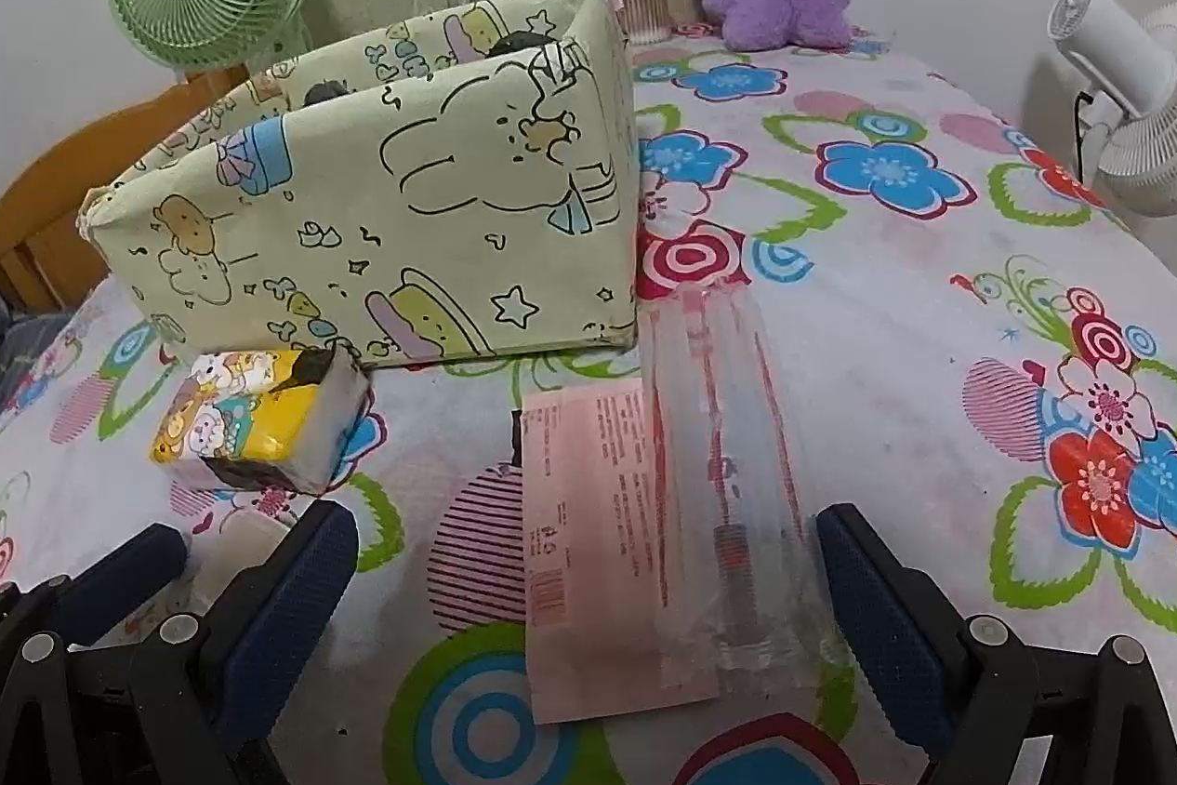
> The pink printed packet — how wide is it in reality? Don't use digits.
four centimetres
> How far is the pink printed packet from where the picture was taken? Don't use digits.
thirteen centimetres
